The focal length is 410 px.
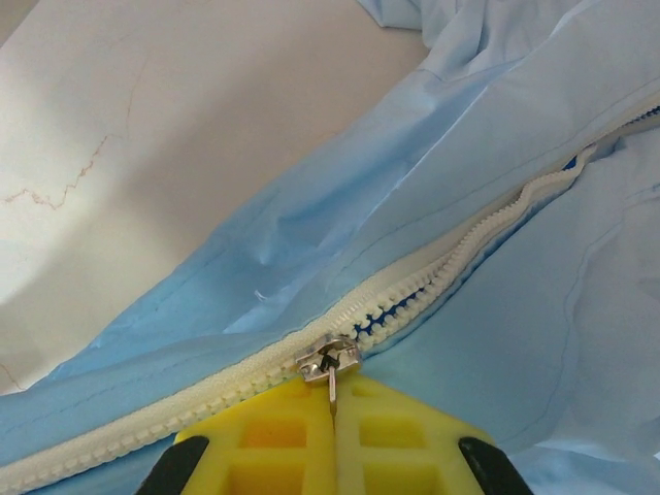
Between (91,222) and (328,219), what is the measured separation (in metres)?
0.226

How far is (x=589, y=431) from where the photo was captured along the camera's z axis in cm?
21.1

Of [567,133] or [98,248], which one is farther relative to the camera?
[98,248]

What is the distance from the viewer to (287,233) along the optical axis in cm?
30.6

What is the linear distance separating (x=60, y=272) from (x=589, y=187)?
1.370ft

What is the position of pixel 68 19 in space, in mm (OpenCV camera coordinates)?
(-267, -235, 413)

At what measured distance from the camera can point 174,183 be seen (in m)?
0.349

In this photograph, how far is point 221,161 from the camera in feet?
1.117

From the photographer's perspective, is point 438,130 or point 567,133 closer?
point 567,133

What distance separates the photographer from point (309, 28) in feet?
1.107

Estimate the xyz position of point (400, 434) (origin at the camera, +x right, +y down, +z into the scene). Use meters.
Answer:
(0.013, 0.034, 0.073)

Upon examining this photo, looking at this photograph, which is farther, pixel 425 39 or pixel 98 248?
pixel 98 248

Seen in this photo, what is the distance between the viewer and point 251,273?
309 mm

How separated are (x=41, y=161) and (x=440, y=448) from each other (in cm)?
46.0

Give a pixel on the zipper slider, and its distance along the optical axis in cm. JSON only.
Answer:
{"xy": [328, 361], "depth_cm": 8.4}

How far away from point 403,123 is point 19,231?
374 mm

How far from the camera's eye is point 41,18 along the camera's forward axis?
42.3cm

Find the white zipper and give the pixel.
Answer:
(155, 423)

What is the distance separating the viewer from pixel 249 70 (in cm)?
34.7
